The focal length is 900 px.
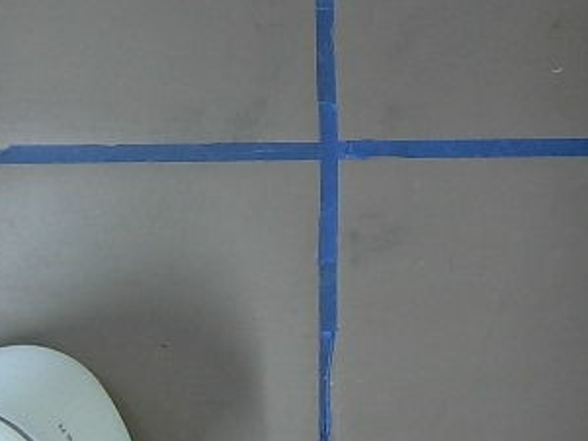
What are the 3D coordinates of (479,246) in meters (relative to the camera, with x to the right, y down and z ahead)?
(0.103, 0.015, 0.495)

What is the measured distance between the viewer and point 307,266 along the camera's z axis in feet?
1.645

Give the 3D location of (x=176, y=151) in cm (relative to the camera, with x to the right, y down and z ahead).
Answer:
(-6.4, -3.8, 49.5)

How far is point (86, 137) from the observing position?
1.627 ft

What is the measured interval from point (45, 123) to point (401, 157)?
19.4cm

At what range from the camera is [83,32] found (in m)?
0.487

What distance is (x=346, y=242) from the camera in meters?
0.499

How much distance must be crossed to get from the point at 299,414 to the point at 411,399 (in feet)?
0.208

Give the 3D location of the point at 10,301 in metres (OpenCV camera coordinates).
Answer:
(-0.157, 0.045, 0.512)

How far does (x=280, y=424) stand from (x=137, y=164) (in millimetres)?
166

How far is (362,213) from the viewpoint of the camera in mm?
496

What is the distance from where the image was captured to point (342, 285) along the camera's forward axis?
1.649 feet

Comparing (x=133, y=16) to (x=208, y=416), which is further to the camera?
(x=208, y=416)

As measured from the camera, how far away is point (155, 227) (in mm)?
502

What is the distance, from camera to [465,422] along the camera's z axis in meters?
0.511

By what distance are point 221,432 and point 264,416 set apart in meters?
0.026

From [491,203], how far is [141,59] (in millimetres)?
205

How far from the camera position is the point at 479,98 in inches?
19.00

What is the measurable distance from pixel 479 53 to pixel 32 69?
24.1 cm
